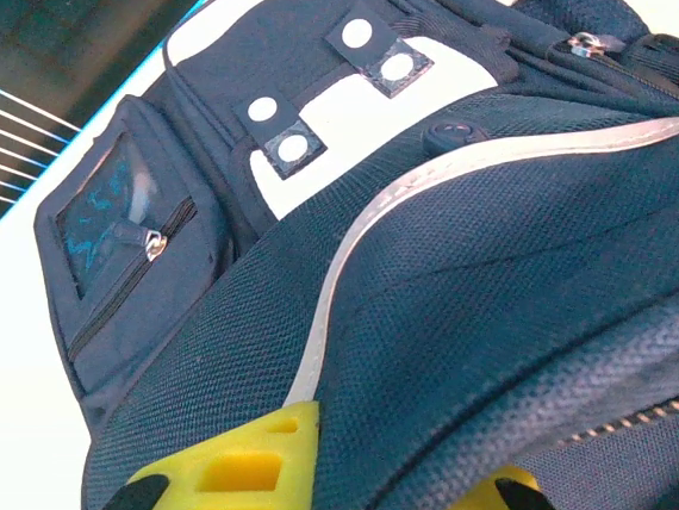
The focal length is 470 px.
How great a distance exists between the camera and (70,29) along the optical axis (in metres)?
0.390

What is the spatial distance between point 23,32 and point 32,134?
0.102m

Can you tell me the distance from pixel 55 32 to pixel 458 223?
0.437 m

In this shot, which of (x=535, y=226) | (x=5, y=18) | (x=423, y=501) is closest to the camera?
(x=423, y=501)

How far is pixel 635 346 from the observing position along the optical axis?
0.056m

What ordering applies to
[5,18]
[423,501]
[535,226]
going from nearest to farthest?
[423,501]
[535,226]
[5,18]

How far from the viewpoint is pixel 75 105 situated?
0.444m

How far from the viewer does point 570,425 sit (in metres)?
0.058

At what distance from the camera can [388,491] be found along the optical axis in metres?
0.056

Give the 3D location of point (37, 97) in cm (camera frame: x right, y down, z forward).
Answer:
(-28.0, -14.6, 41.6)

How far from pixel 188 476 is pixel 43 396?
0.439 meters

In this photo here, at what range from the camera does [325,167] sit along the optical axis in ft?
0.761

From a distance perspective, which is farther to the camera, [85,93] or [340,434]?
[85,93]

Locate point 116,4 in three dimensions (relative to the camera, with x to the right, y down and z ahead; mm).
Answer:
(-196, -221, 398)

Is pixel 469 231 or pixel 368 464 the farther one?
pixel 469 231

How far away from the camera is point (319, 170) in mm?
233

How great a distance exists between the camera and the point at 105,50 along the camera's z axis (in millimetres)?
422

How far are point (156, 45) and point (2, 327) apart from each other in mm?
317

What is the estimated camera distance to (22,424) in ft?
1.358

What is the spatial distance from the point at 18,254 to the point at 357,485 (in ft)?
1.673

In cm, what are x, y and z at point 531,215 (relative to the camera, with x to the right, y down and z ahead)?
(3.7, -0.8, 9.0)

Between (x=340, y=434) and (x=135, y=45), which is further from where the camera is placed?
(x=135, y=45)

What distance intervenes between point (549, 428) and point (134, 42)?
491 millimetres
